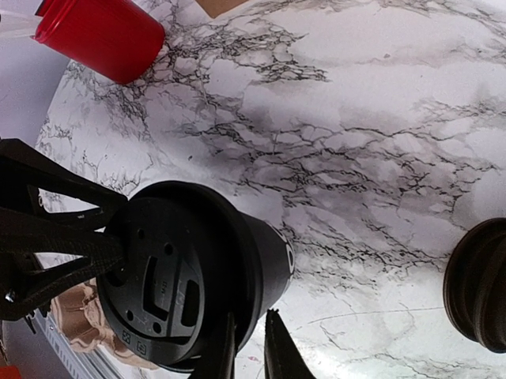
If we want the red cup located at x=109, y=35 and the black cup located at x=204, y=260 less likely to touch, which way should the black cup located at x=204, y=260 be nudged sideways in the picture, right or left?

right

To stretch a string straight from the camera to one object, which needs the shorter string, the red cup located at x=109, y=35 or the black cup located at x=204, y=260?

the black cup

Going from the top of the image toward the bottom, which do you get to later: the black cup located at x=204, y=260 or the red cup located at x=109, y=35?

the black cup

If the robot visits the black cup located at x=204, y=260 first and then the red cup located at x=109, y=35, which way does it travel between them, left or right?

left

